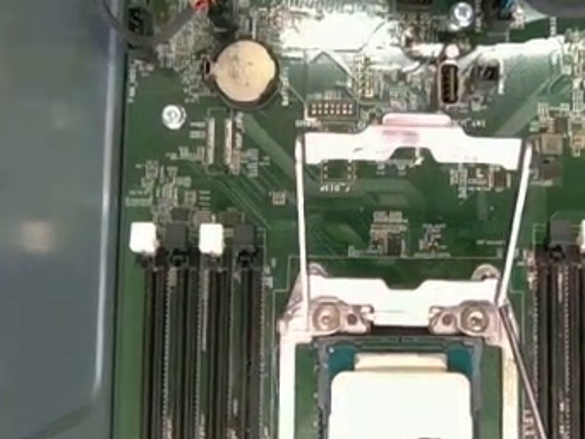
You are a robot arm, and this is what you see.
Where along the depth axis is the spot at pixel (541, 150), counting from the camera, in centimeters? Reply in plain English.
In camera coordinates, the spot at pixel (541, 150) has a depth of 21.3 centimeters.
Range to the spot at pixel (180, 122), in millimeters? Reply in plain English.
The camera is separated from the spot at pixel (180, 122) by 226 millimeters.
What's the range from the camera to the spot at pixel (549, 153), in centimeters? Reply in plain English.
The spot at pixel (549, 153) appears at a camera distance of 21.2 centimeters.
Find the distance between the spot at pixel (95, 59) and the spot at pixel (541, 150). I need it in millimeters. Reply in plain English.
The real-world distance between the spot at pixel (95, 59) and the spot at pixel (541, 150) is approximately 142 millimeters.
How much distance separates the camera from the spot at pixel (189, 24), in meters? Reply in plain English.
The depth of the spot at pixel (189, 24) is 0.229 meters.
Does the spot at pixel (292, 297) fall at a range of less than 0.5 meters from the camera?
Yes
